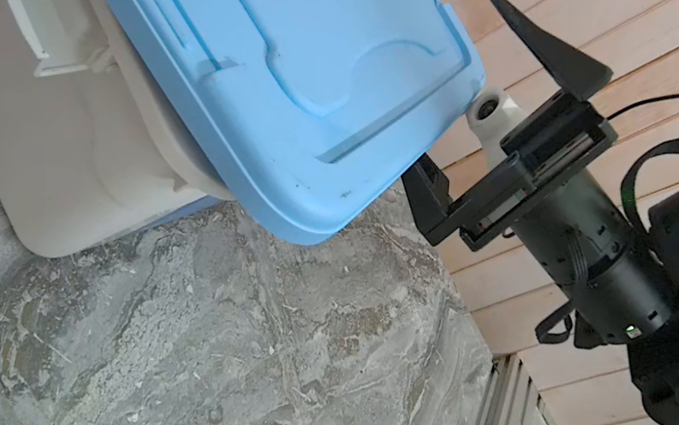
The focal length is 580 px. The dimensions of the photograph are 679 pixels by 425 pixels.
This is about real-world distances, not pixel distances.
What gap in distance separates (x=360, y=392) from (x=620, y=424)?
506 mm

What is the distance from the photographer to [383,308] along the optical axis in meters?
0.61

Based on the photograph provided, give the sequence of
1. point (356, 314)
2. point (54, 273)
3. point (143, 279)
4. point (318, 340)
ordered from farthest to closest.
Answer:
point (356, 314), point (318, 340), point (143, 279), point (54, 273)

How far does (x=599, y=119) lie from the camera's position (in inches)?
12.30

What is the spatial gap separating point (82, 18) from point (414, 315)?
50.0cm

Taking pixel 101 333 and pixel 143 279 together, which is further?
pixel 143 279

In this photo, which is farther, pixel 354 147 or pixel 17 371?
pixel 17 371

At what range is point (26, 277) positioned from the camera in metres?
0.34

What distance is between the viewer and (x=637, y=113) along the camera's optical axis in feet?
2.21

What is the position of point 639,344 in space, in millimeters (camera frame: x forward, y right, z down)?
(349, 185, 76)

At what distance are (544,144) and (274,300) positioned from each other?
25.6 centimetres

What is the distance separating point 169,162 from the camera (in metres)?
0.23

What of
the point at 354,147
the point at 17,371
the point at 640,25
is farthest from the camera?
the point at 640,25

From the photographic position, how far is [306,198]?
230mm

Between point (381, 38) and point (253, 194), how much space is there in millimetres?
154

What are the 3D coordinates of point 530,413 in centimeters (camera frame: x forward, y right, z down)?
(81.2, 27.3, 26.7)

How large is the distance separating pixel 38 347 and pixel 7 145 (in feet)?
0.35

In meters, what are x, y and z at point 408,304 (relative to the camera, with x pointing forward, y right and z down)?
(0.658, 0.080, 0.099)

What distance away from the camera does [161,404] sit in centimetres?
37.8

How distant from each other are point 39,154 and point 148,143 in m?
0.08

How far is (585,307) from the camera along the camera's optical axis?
34.4 cm

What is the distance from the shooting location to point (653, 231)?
324 millimetres

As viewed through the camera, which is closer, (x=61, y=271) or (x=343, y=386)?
(x=61, y=271)
